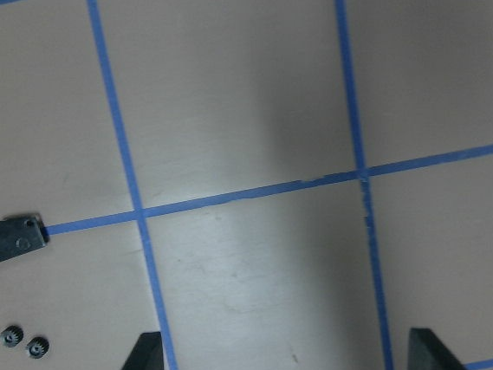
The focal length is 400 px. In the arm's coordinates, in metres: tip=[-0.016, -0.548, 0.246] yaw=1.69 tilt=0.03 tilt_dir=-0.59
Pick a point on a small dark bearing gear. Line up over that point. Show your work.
Small dark bearing gear: pixel (11, 336)
Going straight down, the gripper lands at: (269, 214)
Gap right in the picture ≈ -0.291 m
Gap up in the picture ≈ -0.130 m
Picture right, in the arm's axes = (cos(yaw), sin(yaw)) = (cos(1.69), sin(1.69)) = (-0.119, 0.993)
Picture up, in the arm's axes = (-sin(yaw), cos(yaw)) = (-0.993, -0.119)
Move = gap right × picture right + gap up × picture up = -0.291 × (-0.119, 0.993) + (-0.130) × (-0.993, -0.119) = (0.164, -0.273) m
Target = tip + move = (-0.016, -0.548) + (0.164, -0.273) = (0.148, -0.821) m
Distance to move = √(0.164² + (-0.273)²) = 0.318 m
Lined up already (within 0.02 m)? 0.318 ≥ 0.02, so no
